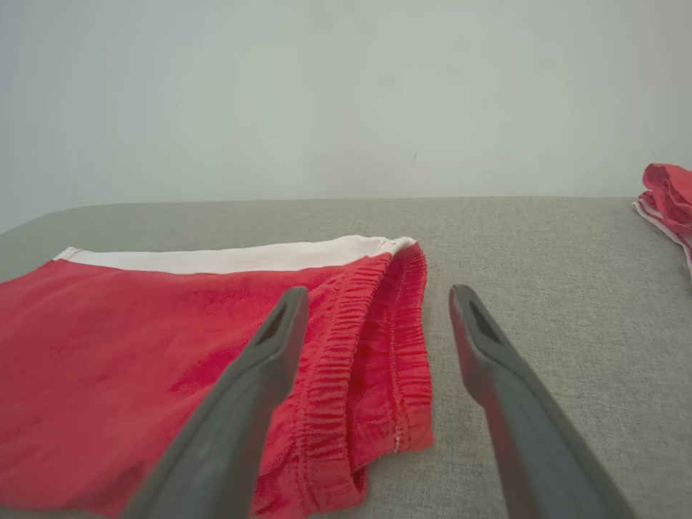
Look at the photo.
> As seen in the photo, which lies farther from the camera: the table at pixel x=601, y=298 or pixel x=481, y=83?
Pixel x=481, y=83
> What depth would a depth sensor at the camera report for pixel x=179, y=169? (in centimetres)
68.2 centimetres
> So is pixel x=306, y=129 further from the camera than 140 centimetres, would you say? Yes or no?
No
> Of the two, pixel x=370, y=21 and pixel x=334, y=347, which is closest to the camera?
Pixel x=334, y=347
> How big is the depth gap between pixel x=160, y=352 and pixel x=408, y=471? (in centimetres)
7.7 centimetres
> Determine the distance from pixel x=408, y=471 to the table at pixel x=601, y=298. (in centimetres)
16.2 centimetres
